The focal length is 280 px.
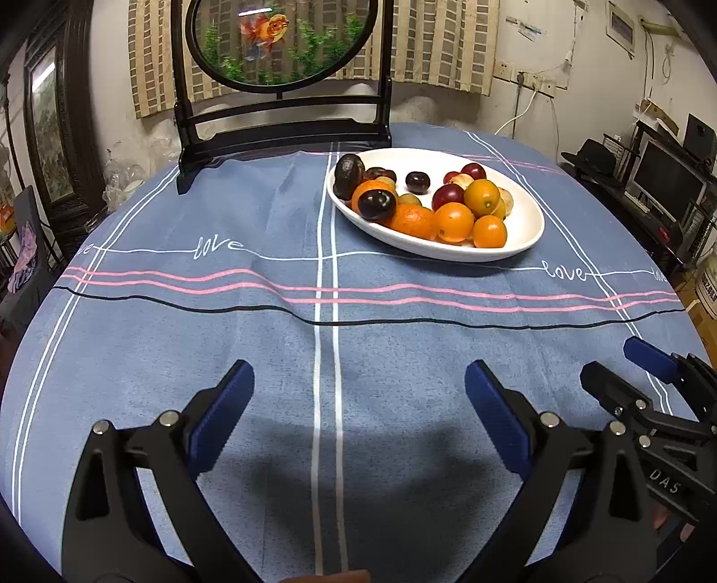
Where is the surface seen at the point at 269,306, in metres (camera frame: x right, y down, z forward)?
(-0.065, 0.016, 0.195)

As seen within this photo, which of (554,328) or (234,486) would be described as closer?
(234,486)

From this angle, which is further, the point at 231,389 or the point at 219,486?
the point at 219,486

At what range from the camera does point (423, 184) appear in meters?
0.31

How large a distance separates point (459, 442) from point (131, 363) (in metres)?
0.24

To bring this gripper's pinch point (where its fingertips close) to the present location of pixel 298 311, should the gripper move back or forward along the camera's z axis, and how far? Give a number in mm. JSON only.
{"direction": "forward", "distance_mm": 71}

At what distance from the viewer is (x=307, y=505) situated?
0.354ft

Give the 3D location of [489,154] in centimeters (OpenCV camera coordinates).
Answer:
(24.9, -24.7, 43.8)

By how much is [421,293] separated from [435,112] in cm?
102.8

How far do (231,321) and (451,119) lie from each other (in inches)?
44.60

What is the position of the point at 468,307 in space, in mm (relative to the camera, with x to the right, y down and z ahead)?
(88, 18, 208)

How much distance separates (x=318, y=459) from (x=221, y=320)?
122mm

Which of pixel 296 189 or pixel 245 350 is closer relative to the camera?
pixel 245 350

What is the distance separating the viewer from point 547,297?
0.700 ft

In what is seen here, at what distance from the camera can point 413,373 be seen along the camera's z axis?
0.556ft

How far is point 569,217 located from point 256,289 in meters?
0.42

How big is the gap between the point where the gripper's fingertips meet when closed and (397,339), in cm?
6.3

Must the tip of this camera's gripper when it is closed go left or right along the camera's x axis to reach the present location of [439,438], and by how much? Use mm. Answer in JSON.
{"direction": "right", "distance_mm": 48}

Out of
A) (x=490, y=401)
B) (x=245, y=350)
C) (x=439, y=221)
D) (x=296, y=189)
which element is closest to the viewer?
(x=490, y=401)

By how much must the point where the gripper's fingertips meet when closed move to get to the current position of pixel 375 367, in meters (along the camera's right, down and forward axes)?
(0.011, 0.019, 0.042)

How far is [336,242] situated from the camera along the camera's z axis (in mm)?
254

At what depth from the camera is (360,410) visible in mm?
151

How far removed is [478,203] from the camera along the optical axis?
22.9cm

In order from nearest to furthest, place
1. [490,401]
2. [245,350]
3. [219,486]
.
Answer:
[490,401] < [219,486] < [245,350]

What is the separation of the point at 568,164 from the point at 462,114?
2.082 ft

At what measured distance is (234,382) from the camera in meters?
0.09

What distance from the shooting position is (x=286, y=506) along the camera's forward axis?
10.6 cm
